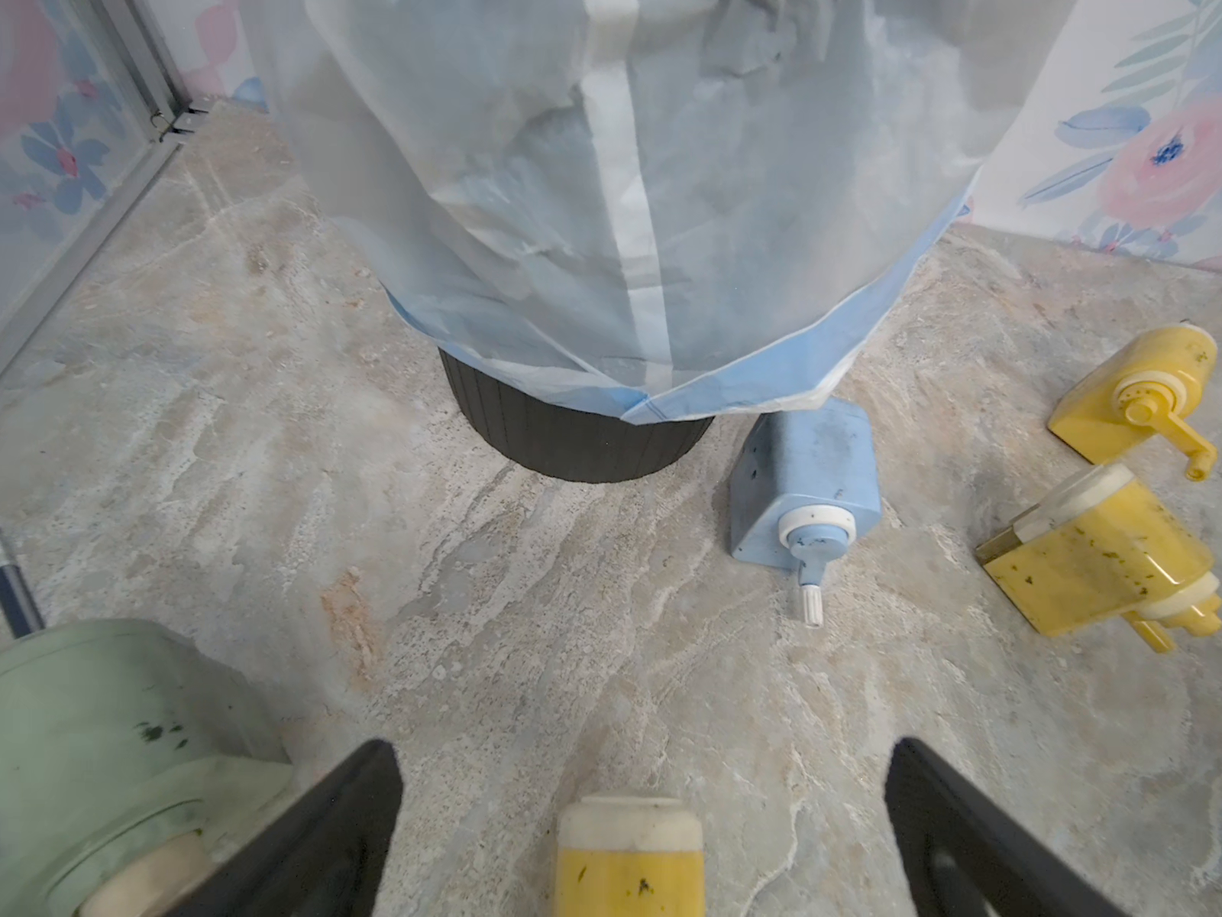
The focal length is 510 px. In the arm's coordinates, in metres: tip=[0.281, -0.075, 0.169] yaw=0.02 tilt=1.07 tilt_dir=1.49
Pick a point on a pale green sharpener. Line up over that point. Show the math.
Pale green sharpener: pixel (102, 743)
Spot straight below the gripper: (578, 801)
Gap right in the image ≈ -0.138 m
Gap up in the image ≈ 0.008 m
Image right, in the arm's axes = (cos(yaw), sin(yaw)) = (cos(0.02), sin(0.02)) = (1.000, 0.020)
Image up, in the arm's axes = (-sin(yaw), cos(yaw)) = (-0.020, 1.000)
Move = gap right × image right + gap up × image up = -0.138 × (1.000, 0.020) + 0.008 × (-0.020, 1.000) = (-0.138, 0.005) m
New position = tip + move = (0.281, -0.075) + (-0.138, 0.005) = (0.143, -0.070) m
Length of the move = √((-0.138)² + 0.005²) = 0.138 m
Lined up already (within 0.02 m)? 0.138 ≥ 0.02, so no
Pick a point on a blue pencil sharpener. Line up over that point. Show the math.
Blue pencil sharpener: pixel (805, 475)
Spot straight below the gripper: (578, 801)
Gap right in the image ≈ 0.090 m
Gap up in the image ≈ 0.118 m
Image right, in the arm's axes = (cos(yaw), sin(yaw)) = (cos(0.02), sin(0.02)) = (1.000, 0.020)
Image up, in the arm's axes = (-sin(yaw), cos(yaw)) = (-0.020, 1.000)
Move = gap right × image right + gap up × image up = 0.090 × (1.000, 0.020) + 0.118 × (-0.020, 1.000) = (0.088, 0.120) m
New position = tip + move = (0.281, -0.075) + (0.088, 0.120) = (0.369, 0.045) m
Length of the move = √(0.088² + 0.120²) = 0.149 m
Lined up already (within 0.02 m)? 0.149 ≥ 0.02, so no
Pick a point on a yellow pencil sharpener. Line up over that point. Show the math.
Yellow pencil sharpener: pixel (1095, 555)
Spot straight below the gripper: (578, 801)
Gap right in the image ≈ 0.258 m
Gap up in the image ≈ 0.102 m
Image right, in the arm's axes = (cos(yaw), sin(yaw)) = (cos(0.02), sin(0.02)) = (1.000, 0.020)
Image up, in the arm's axes = (-sin(yaw), cos(yaw)) = (-0.020, 1.000)
Move = gap right × image right + gap up × image up = 0.258 × (1.000, 0.020) + 0.102 × (-0.020, 1.000) = (0.256, 0.107) m
New position = tip + move = (0.281, -0.075) + (0.256, 0.107) = (0.537, 0.032) m
Length of the move = √(0.256² + 0.107²) = 0.277 m
Lined up already (within 0.02 m)? 0.277 ≥ 0.02, so no
